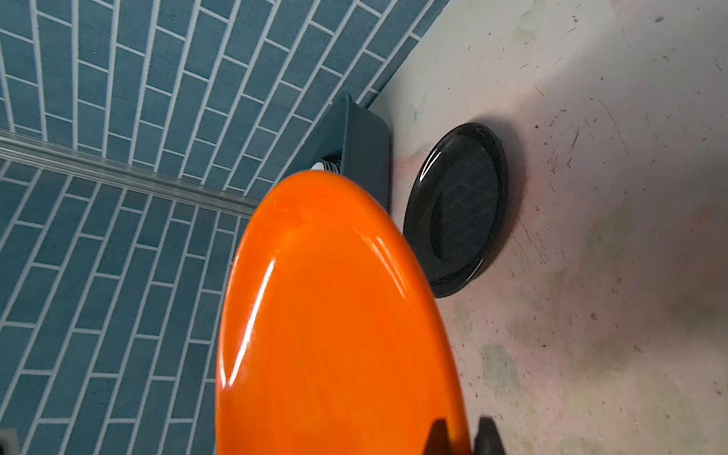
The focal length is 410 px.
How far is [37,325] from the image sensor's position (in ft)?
2.60

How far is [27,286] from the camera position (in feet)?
2.65

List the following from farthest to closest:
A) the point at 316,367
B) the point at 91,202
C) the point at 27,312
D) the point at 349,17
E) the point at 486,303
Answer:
the point at 91,202 → the point at 27,312 → the point at 349,17 → the point at 486,303 → the point at 316,367

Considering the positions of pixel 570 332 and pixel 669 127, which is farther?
pixel 570 332

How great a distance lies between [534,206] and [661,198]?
0.316 feet

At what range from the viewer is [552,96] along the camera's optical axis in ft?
0.97

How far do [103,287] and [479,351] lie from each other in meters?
0.76

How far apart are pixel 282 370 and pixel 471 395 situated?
18.7 cm

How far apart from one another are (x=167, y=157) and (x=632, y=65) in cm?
85.2

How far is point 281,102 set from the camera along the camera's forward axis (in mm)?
738

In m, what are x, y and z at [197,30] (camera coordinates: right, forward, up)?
(-0.222, 0.628, 0.259)

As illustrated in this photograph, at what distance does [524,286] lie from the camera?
28.2 cm

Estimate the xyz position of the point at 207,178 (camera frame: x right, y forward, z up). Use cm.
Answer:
(-30.8, 94.6, 9.8)

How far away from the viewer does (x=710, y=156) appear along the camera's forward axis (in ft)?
0.59

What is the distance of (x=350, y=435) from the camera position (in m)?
0.14

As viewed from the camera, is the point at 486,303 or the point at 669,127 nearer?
the point at 669,127

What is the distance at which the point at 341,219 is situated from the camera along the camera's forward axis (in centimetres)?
13.9

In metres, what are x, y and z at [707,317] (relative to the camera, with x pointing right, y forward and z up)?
(0.164, 0.168, -0.042)

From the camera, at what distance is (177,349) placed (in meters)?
0.86

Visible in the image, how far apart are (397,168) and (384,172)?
0.02m

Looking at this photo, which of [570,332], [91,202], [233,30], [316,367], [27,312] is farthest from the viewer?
[91,202]

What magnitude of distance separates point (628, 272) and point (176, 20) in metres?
0.64

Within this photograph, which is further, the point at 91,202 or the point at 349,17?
the point at 91,202
